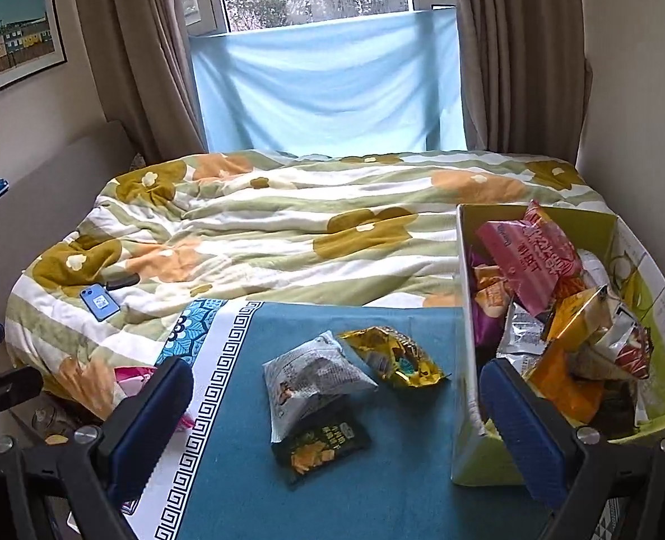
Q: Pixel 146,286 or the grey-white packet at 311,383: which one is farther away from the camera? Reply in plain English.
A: That would be pixel 146,286.
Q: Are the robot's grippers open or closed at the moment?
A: The gripper jaws in view look open.
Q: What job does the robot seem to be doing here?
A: It seems to be moving snack packets between the table and a box.
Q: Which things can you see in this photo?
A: Snack packets, a box, a table with a blue cloth, a bed, curtains, a window, a framed picture and gripper jaws.
